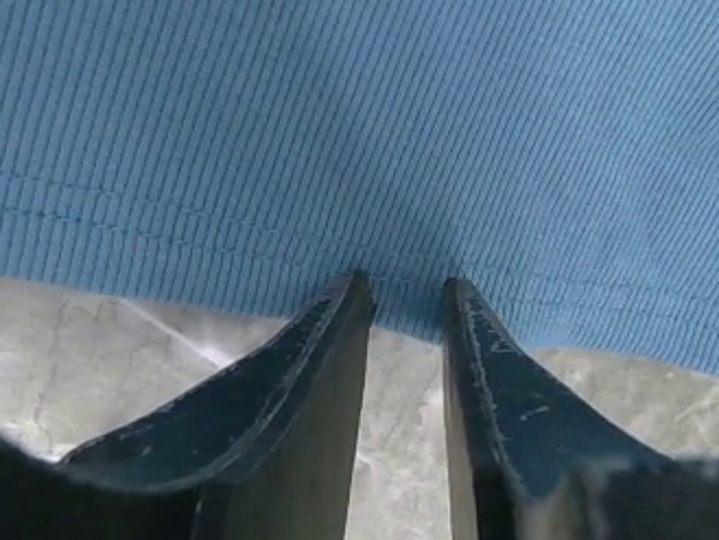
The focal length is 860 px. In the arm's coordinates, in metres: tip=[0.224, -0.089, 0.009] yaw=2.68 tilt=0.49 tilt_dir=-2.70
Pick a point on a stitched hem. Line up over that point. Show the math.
Stitched hem: pixel (328, 261)
Going straight down, the gripper lands at: (396, 289)
Offset right in the picture ≈ -0.012 m
Offset up in the picture ≈ 0.009 m
Picture right, in the arm's axes = (cos(yaw), sin(yaw)) = (cos(2.68), sin(2.68)) = (-0.895, 0.445)
Picture up, in the arm's axes = (-sin(yaw), cos(yaw)) = (-0.445, -0.895)
Move = offset right × picture right + offset up × picture up = -0.012 × (-0.895, 0.445) + 0.009 × (-0.445, -0.895) = (0.007, -0.013) m
Goal = tip + move = (0.224, -0.089) + (0.007, -0.013) = (0.231, -0.102) m
Length of the move = √(0.007² + (-0.013)²) = 0.015 m
Lined up before moving (within 0.02 m)? 0.015 < 0.02, so yes
